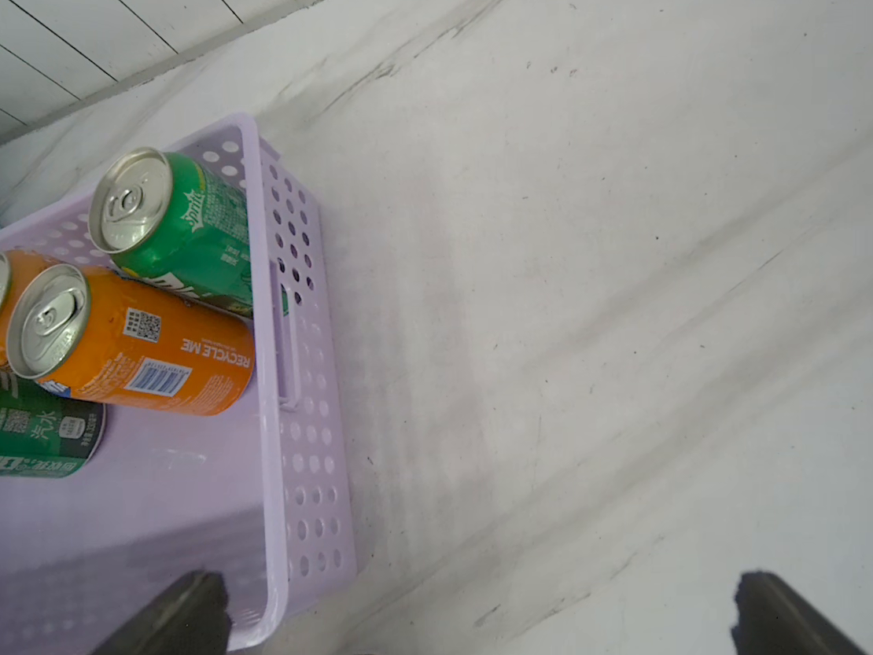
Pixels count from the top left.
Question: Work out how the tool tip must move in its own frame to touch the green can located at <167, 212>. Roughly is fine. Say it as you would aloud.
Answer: left: one hundred fifty-five millimetres; up: eight millimetres; forward: one hundred eighty-five millimetres

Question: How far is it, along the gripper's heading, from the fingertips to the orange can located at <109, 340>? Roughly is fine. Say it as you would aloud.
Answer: one hundred sixty millimetres

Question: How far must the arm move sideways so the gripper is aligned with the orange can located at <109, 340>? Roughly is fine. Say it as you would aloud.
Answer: left: one hundred eighty-four millimetres

